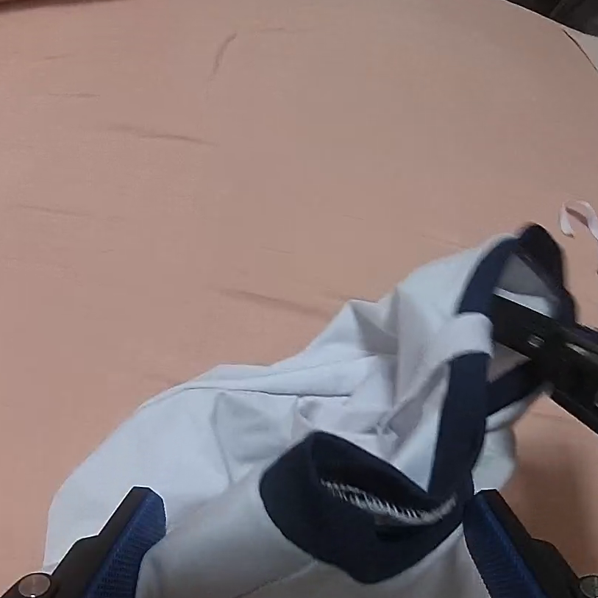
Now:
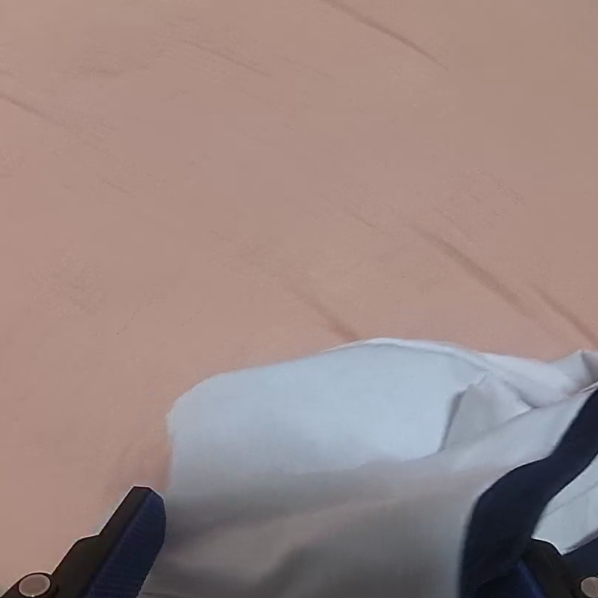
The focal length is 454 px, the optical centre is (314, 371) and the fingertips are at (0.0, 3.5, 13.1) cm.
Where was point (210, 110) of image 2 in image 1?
[54, 254]
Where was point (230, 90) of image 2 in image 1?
[64, 234]
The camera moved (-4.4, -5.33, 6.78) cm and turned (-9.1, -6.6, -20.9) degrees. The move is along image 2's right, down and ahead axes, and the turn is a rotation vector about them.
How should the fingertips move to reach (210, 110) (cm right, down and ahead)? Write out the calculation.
Match in image 1: (54, 254)
Lens distortion: too large to triangulate
Estimated depth ≈ 23.4 cm
Right of the camera ≈ -6.2 cm
Down from the camera ≈ -15.6 cm
Offset = (right, down, depth) - fingertips = (-6.2, -15.6, 23.4) - (0.0, 3.5, 13.1) = (-6.2, -19.1, 10.3) cm
Would the fingertips close on that exact spot? no
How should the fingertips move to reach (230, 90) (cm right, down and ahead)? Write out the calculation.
Match in image 1: (64, 234)
Lens distortion: too large to triangulate
Estimated depth ≈ 23.9 cm
Right of the camera ≈ -5.2 cm
Down from the camera ≈ -17.4 cm
Offset = (right, down, depth) - fingertips = (-5.2, -17.4, 23.9) - (0.0, 3.5, 13.1) = (-5.2, -20.9, 10.8) cm
Would the fingertips close on that exact spot? no
